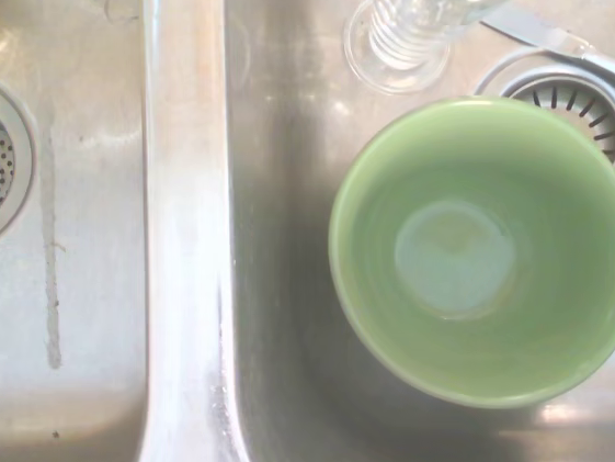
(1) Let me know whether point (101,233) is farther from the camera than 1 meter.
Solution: no
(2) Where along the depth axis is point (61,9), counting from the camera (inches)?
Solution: 17.4 inches
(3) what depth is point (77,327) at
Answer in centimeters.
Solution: 43.6 centimeters
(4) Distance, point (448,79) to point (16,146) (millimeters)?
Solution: 286 millimeters
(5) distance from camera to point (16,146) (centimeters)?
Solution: 44.2 centimeters
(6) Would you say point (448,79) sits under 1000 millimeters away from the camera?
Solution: yes
